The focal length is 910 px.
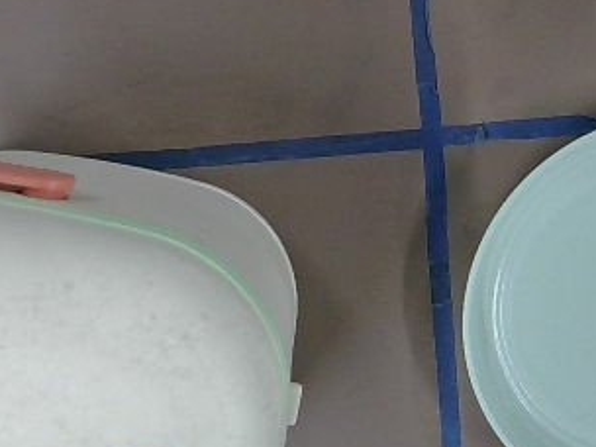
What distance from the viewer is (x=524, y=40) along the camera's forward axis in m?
0.43

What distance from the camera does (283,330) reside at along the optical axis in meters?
0.33

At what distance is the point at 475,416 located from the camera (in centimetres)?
46.8

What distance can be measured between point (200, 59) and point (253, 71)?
0.086ft

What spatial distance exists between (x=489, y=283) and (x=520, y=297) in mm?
18

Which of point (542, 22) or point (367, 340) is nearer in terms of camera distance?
point (542, 22)

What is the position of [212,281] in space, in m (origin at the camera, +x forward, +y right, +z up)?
(0.290, -0.027, -0.018)

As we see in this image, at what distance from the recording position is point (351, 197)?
1.477 ft

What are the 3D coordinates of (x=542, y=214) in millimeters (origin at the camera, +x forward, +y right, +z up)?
(431, 117, 4)

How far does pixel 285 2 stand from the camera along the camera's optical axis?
0.43 meters

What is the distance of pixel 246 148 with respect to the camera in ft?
1.47

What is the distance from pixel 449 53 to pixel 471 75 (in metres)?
0.01

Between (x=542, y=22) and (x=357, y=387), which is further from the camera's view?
(x=357, y=387)

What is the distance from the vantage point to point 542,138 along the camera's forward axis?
439 mm

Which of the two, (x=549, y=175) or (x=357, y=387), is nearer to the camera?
(x=549, y=175)

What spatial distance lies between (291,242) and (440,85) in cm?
10.7

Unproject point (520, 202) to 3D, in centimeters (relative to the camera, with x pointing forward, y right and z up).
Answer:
(42.7, 10.6, 1.0)

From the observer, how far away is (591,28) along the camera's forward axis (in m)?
0.43

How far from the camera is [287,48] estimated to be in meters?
0.44

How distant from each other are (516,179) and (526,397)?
10.8 cm

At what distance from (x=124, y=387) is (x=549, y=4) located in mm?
274
